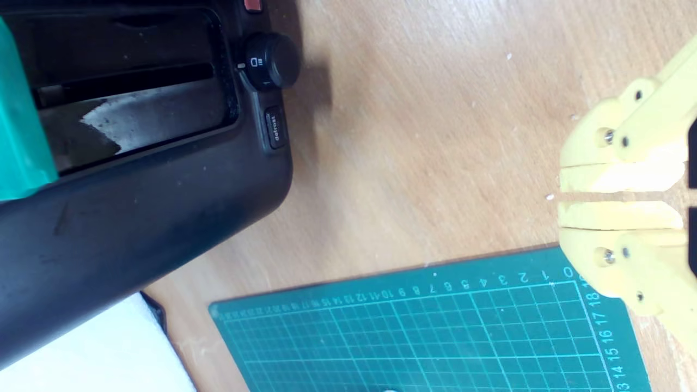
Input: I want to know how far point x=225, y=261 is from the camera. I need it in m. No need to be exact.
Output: It's 0.46 meters away.
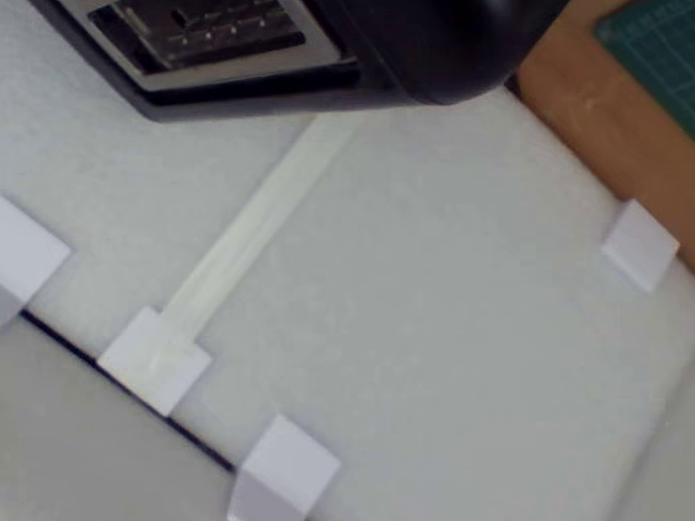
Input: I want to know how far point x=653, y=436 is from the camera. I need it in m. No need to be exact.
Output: It's 0.77 meters away.
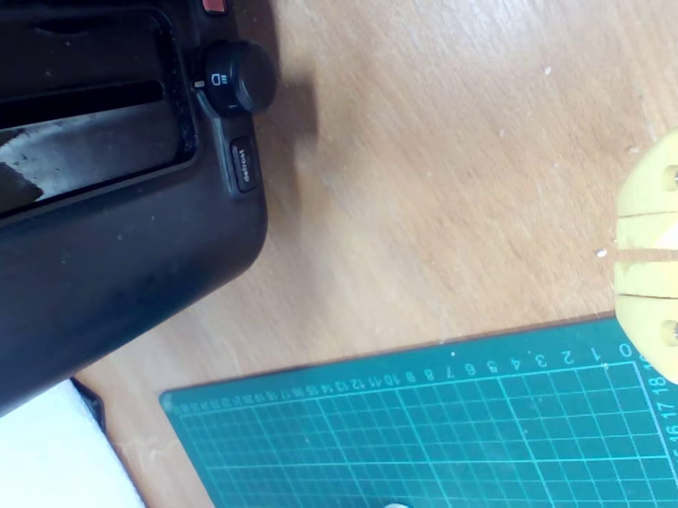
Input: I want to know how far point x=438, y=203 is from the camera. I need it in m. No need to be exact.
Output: It's 0.30 meters away.
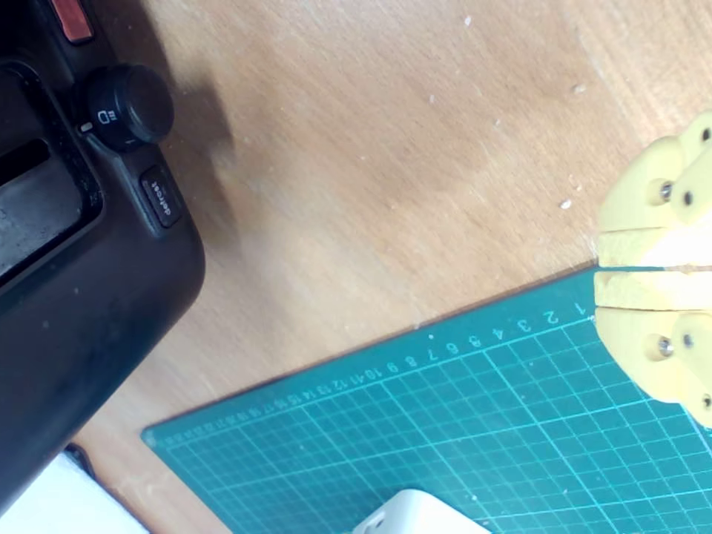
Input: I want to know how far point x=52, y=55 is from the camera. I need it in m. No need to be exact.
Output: It's 0.22 meters away.
